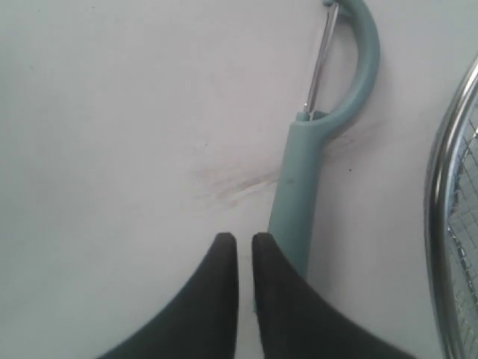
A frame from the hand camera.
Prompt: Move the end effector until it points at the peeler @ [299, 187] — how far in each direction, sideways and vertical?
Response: right: 2.7 centimetres / up: 0.4 centimetres

